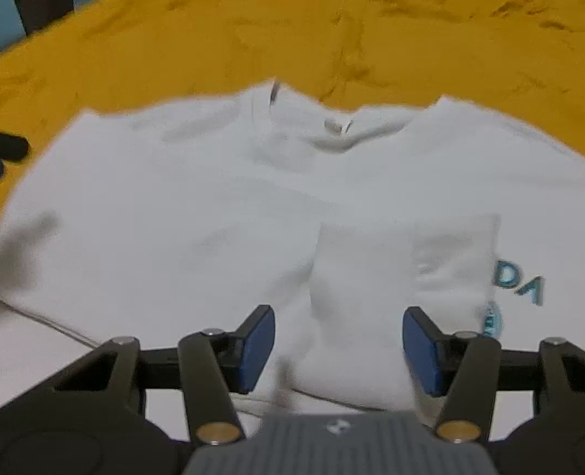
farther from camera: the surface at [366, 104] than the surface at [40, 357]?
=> Yes
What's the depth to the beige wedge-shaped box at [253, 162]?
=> I can't find the beige wedge-shaped box in this picture.
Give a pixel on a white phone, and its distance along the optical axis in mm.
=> I don't see any white phone in this image.
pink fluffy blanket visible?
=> No
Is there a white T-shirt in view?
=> Yes
